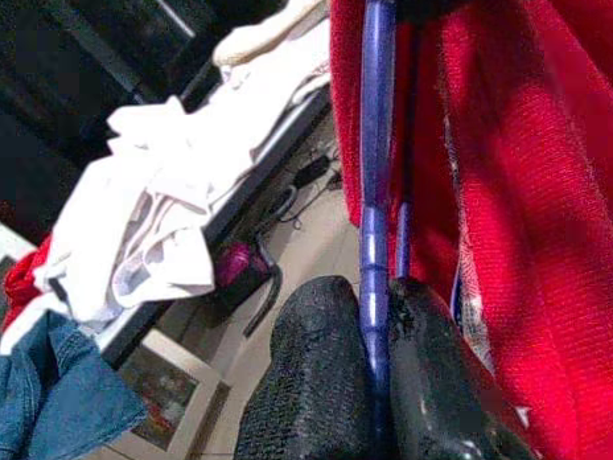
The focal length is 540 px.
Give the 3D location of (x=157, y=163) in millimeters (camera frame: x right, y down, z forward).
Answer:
(-159, -70, 580)

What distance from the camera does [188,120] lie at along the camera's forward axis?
2.214 ft

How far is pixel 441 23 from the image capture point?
0.382 feet

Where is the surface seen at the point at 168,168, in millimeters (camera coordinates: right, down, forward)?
(-146, -64, 573)

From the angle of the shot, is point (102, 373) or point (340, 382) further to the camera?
point (102, 373)

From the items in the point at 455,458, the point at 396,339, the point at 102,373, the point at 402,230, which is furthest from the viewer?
the point at 102,373

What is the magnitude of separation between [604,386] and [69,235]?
0.612 m

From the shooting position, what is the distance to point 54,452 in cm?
47.1

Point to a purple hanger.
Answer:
(377, 144)

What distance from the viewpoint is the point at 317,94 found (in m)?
0.571

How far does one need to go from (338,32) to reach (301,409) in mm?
90

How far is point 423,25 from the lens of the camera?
0.380 ft

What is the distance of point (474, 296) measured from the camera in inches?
4.34

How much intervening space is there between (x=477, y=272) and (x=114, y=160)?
1.847 ft

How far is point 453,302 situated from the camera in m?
0.120

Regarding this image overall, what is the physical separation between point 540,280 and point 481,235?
0.015 m

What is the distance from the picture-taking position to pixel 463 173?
114 mm
